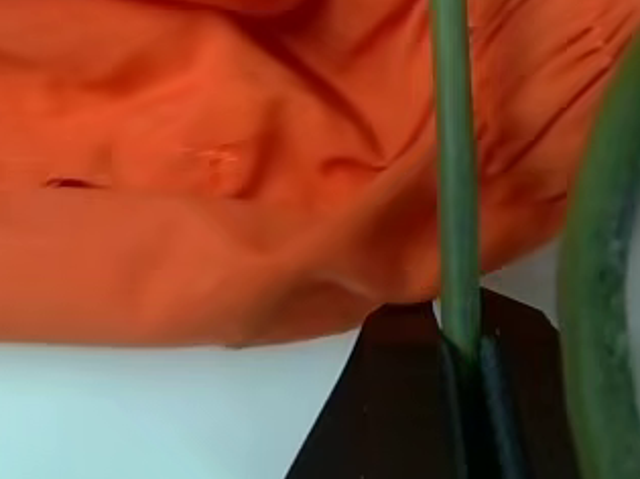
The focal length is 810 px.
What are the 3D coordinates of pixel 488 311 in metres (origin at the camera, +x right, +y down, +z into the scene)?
(0.017, 0.007, 0.077)

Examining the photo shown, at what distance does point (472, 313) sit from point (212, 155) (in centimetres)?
5.3

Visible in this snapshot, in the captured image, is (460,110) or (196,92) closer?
(460,110)

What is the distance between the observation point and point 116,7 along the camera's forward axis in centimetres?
12.9

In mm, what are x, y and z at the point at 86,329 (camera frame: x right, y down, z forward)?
(-33, 13, 114)

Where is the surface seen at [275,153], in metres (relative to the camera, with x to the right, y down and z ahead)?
(-0.006, -0.012, 0.115)

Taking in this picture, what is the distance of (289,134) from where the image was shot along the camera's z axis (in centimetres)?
11.4

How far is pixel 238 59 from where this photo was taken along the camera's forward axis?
0.12 m

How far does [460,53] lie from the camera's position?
0.08m

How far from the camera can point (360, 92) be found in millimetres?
115

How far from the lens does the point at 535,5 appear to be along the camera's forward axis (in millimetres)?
93

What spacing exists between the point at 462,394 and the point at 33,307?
7.0 centimetres

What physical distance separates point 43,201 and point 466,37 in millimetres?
73

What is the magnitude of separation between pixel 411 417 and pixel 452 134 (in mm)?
28

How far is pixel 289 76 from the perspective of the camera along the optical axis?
0.12 m

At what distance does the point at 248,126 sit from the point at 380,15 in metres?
0.03

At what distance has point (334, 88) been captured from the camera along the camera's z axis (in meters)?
0.12

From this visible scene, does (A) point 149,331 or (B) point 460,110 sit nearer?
(B) point 460,110

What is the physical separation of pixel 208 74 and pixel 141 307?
0.04 m

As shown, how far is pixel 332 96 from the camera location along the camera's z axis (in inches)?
4.59
